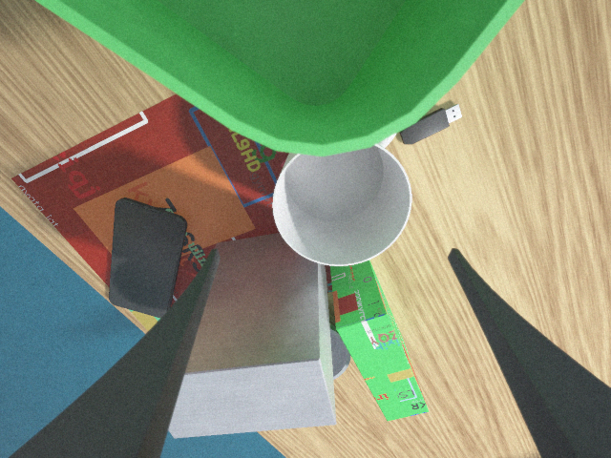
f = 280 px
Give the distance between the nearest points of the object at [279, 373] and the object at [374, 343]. 0.6 cm.
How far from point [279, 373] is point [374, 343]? 11.6 cm.
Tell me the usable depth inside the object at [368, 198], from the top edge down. 8.1 cm.
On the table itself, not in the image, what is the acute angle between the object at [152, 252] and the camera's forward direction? 18°.
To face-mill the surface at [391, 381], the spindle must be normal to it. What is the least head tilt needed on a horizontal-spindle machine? 90°.
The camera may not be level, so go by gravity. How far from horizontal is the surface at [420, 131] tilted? 0°.
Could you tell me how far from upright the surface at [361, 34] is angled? 90°.
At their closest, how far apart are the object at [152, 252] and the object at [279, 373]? 3.6 cm.
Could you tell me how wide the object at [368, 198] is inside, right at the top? 9.6 cm.
